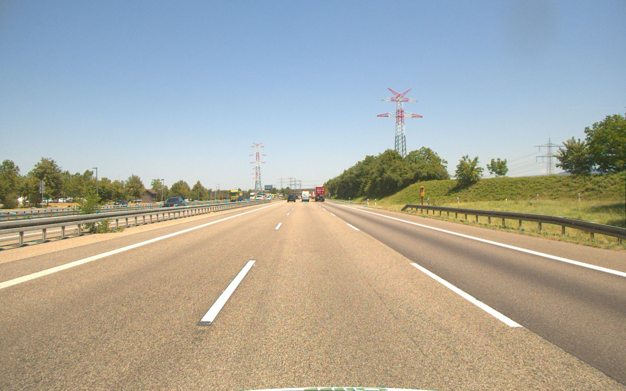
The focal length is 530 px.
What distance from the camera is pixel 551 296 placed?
819 cm

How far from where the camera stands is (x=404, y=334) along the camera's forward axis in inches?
231

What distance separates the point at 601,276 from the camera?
33.1 ft

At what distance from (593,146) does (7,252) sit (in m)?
68.4

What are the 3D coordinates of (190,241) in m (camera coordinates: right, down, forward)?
(-4.09, 1.52, 16.92)

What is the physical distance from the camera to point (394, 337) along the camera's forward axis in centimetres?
571

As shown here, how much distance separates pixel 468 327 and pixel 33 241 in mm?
16004

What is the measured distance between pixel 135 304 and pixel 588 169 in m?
71.8

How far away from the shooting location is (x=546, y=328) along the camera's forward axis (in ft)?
20.4

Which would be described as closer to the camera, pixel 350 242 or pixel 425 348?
pixel 425 348

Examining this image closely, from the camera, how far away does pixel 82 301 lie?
747 cm

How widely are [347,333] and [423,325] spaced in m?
1.00

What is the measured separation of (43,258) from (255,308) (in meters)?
7.65

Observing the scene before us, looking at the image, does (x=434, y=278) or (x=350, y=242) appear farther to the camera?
(x=350, y=242)

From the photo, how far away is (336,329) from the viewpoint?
6.07 meters

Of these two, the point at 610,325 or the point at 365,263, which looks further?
the point at 365,263

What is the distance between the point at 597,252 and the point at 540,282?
6382mm

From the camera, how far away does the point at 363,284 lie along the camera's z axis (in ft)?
29.9

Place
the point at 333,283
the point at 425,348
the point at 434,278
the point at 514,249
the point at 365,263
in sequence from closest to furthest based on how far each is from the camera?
the point at 425,348
the point at 333,283
the point at 434,278
the point at 365,263
the point at 514,249

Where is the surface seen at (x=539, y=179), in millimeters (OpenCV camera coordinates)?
(29565, -1646, 70205)

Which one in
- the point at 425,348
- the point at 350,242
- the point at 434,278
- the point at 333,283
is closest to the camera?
the point at 425,348

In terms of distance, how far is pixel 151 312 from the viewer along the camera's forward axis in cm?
686

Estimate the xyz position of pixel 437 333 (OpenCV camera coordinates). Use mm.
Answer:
(1338, 1508, 5916)
